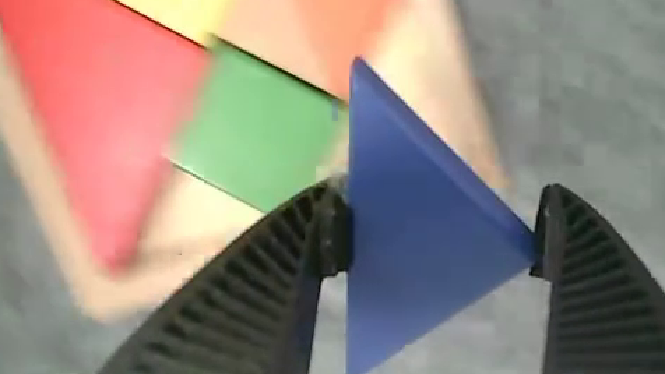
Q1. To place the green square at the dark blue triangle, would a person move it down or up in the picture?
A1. Down

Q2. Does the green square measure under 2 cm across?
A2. No

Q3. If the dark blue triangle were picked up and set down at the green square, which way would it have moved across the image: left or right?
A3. Left

